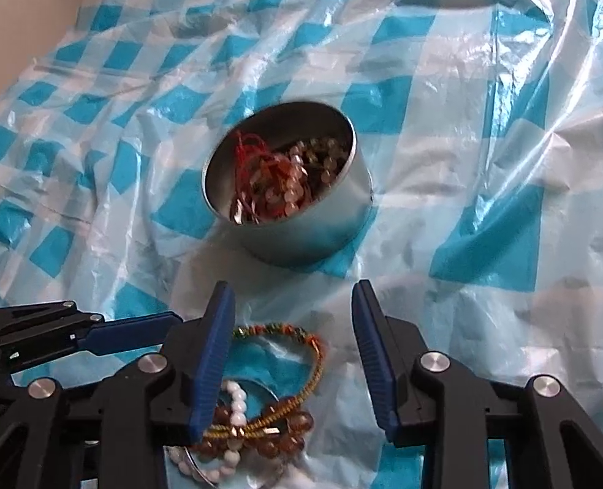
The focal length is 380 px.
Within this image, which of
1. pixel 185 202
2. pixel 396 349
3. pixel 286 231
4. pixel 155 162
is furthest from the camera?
pixel 155 162

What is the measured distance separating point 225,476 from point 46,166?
430mm

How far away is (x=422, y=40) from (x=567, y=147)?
170 millimetres

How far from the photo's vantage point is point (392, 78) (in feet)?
0.873

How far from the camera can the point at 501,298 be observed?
156mm

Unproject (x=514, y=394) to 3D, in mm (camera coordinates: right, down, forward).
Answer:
(50, 37, 74)

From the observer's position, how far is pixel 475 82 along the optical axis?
0.752 ft

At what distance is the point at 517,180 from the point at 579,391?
0.111 m

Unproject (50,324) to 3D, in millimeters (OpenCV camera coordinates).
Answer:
(-134, 47, 167)

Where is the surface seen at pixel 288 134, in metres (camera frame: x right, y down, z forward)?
(-0.009, -0.076, 0.256)

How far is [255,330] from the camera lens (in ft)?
0.689

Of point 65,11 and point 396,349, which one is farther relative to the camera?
point 65,11

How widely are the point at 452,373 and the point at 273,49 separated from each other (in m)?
0.388

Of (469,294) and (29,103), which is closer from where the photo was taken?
(469,294)

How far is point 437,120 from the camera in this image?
23.2 cm

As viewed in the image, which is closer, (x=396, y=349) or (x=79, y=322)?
(x=396, y=349)

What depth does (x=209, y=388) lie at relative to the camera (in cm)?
8.3

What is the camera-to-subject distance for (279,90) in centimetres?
31.7

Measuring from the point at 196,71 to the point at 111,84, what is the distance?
169 millimetres

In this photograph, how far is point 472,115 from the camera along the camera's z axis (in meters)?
0.220

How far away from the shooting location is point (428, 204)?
0.208 meters

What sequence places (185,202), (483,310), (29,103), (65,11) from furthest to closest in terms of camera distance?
(65,11)
(29,103)
(185,202)
(483,310)

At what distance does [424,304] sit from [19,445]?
15.9cm
